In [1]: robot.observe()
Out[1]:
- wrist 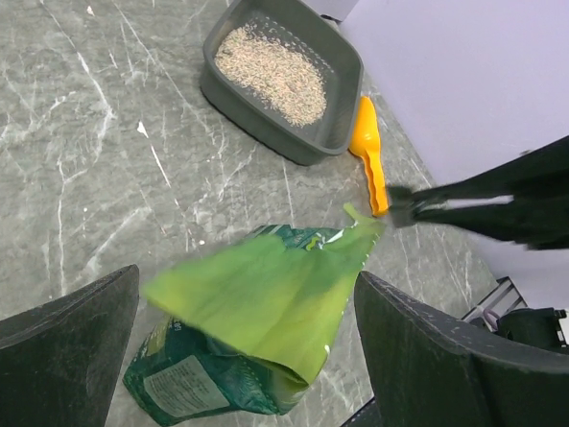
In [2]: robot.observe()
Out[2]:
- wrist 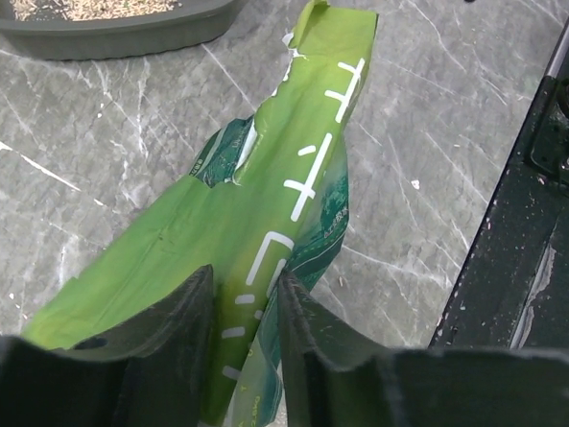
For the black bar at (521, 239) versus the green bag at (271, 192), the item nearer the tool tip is the green bag.
